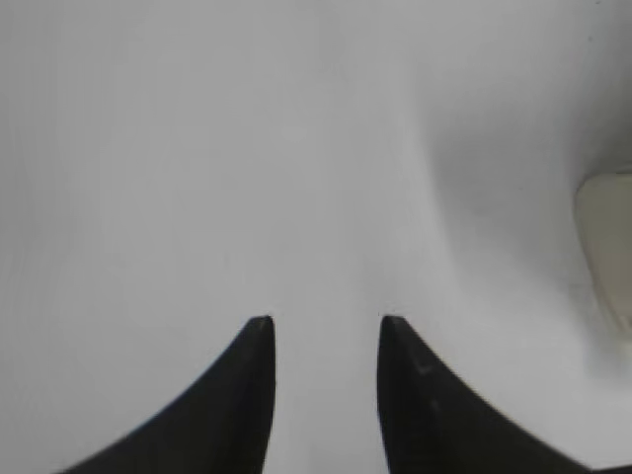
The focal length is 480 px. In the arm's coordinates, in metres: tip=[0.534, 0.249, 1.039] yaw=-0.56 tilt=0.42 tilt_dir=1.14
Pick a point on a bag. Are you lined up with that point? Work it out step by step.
Bag: pixel (607, 237)
Going straight down, the gripper lands at: (340, 283)
Gap right in the image: about 0.187 m
Gap up in the image: about 0.037 m
Image right, in the arm's axes = (cos(yaw), sin(yaw)) = (cos(-0.56), sin(-0.56)) = (0.847, -0.531)
Image up, in the arm's axes = (-sin(yaw), cos(yaw)) = (0.531, 0.847)
Move = gap right * image right + gap up * image up = 0.187 * (0.847, -0.531) + 0.037 * (0.531, 0.847) = (0.178, -0.068) m
Goal = tip + move = (0.534, 0.249) + (0.178, -0.068) = (0.712, 0.181) m
Length of the move = sqrt(0.178^2 + (-0.068)^2) = 0.191 m
Lined up (within 0.02 m)? 0.191 >= 0.02, so no
